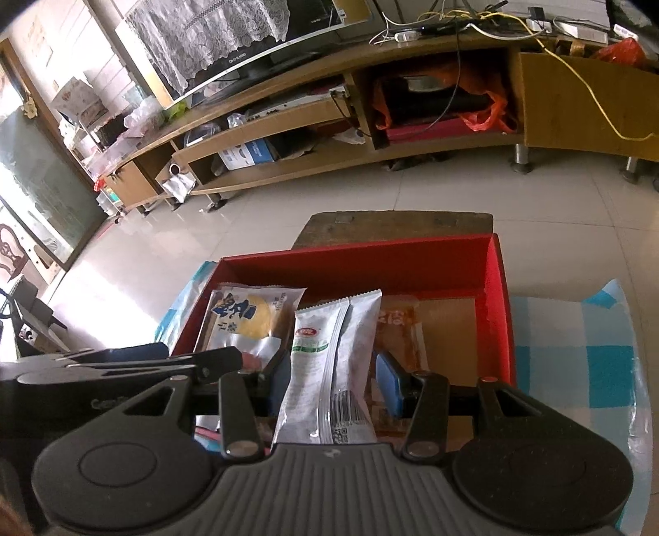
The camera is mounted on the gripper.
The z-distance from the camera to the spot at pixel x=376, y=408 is 197 mm.
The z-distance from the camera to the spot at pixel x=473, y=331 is 247 mm.
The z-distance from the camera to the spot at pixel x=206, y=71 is 831 mm.
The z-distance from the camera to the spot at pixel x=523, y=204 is 635 mm.
